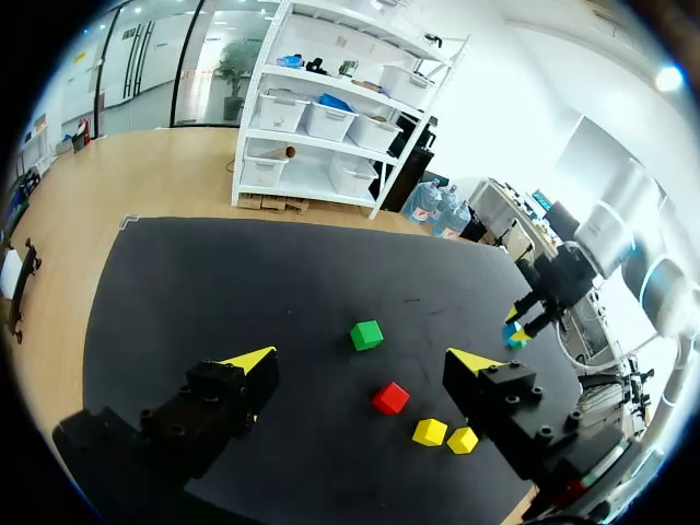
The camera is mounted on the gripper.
Please say whether the green cube near (x=365, y=334) is narrow enough for gripper fingers that open to 27 millimeters. Answer yes or no. -> no
In this photo, which way must the yellow cube near (x=431, y=431) travel vertically to reach the green cube near (x=365, y=334): up or down? -> up
Imagine sliding the yellow cube near (x=431, y=431) to where the red cube near (x=389, y=399) is: how far left/right, up/down and forward/back does it go, by the camera's axes? (in millimeters) Positive means right and up and forward. -> [-54, +48, +16]
